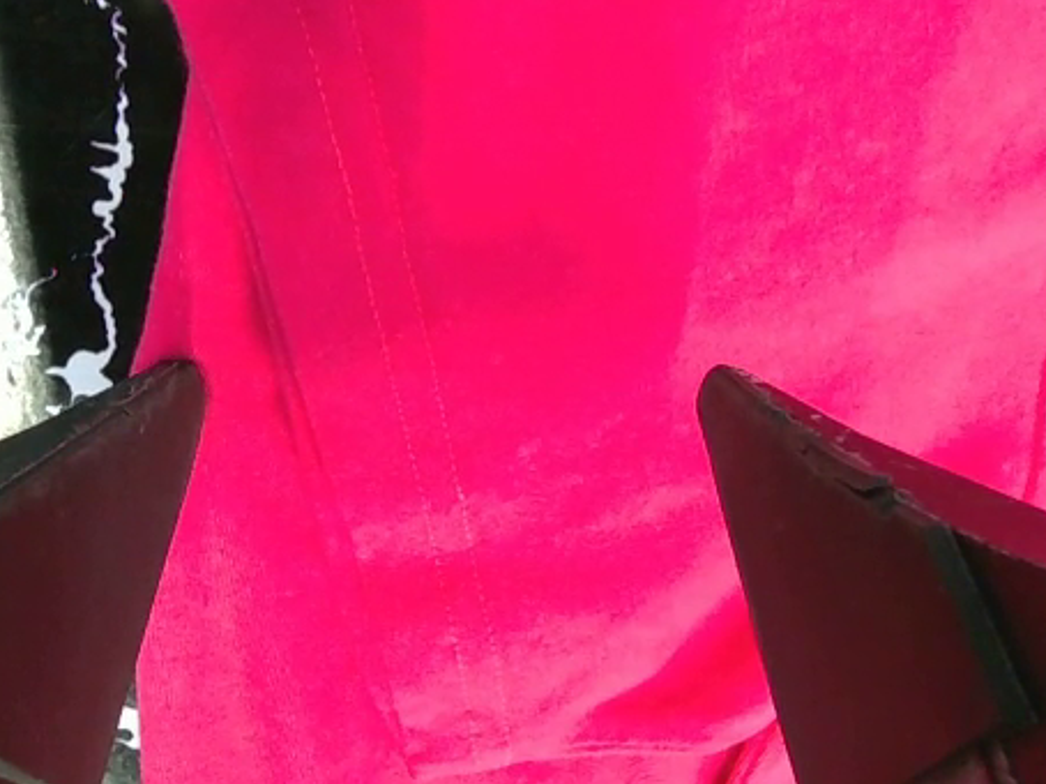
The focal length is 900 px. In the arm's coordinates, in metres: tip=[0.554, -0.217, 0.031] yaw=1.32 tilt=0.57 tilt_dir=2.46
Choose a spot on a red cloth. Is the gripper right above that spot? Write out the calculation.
Red cloth: pixel (641, 49)
Going straight down, the gripper lands at: (430, 359)
Error right in the picture ~ 0.035 m
Error up in the picture ~ 0.053 m
Picture right, in the arm's axes = (cos(yaw), sin(yaw)) = (cos(1.32), sin(1.32)) = (0.248, 0.969)
Picture up, in the arm's axes = (-sin(yaw), cos(yaw)) = (-0.969, 0.248)
Move = error right * picture right + error up * picture up = 0.035 * (0.248, 0.969) + 0.053 * (-0.969, 0.248) = (-0.043, 0.047) m
Target = tip + move = (0.554, -0.217) + (-0.043, 0.047) = (0.511, -0.170) m
Length of the move = sqrt((-0.043)**2 + 0.047**2) = 0.064 m
Lined up (within 0.02 m)? 0.064 >= 0.02, so no
